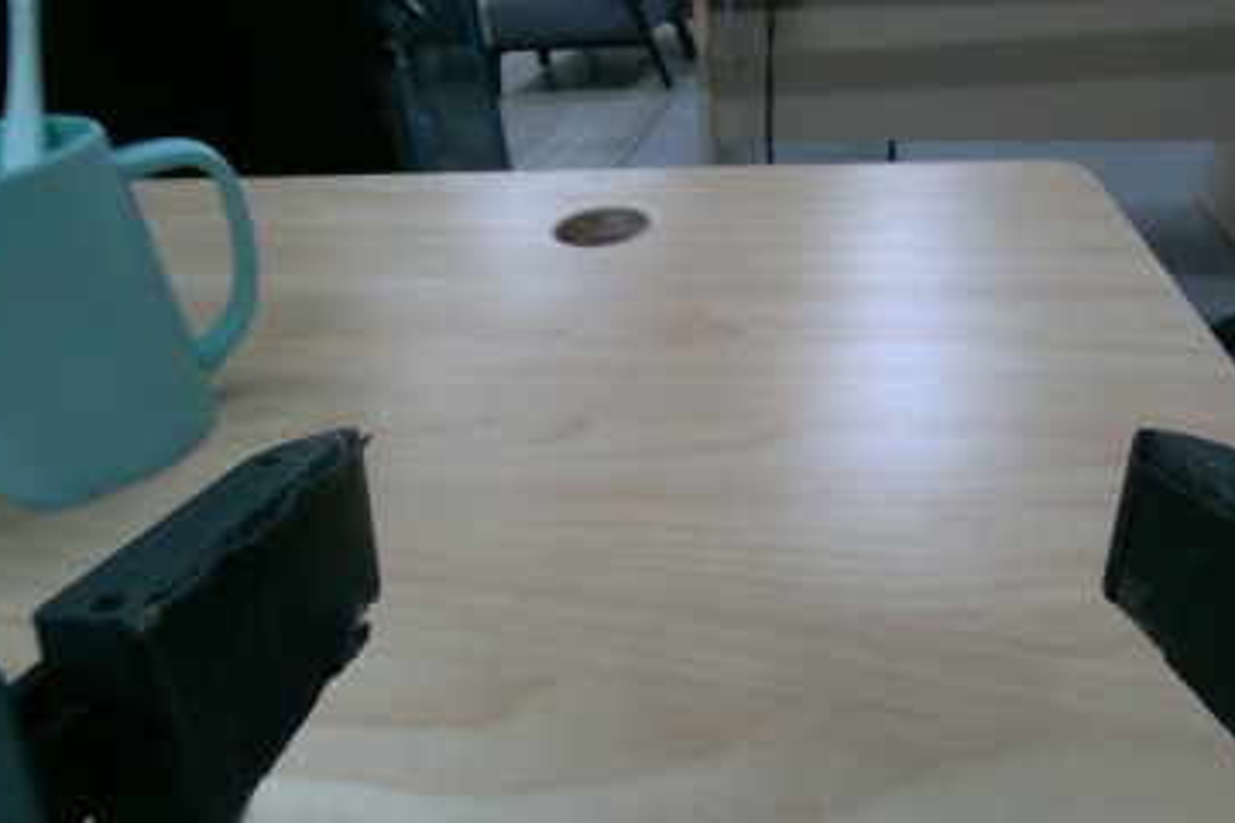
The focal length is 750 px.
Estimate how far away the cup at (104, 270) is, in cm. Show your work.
Physical size ≈ 11.2 cm
Endpoints: (104, 132), (104, 492)
Size in pixels = 492 - 132 = 360 px
Distance = focal length · physical size / size in pixels = 750 · 11.2 / 360 = 23.3 cm
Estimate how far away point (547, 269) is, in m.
0.350
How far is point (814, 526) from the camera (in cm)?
20.7
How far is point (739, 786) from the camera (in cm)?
15.2
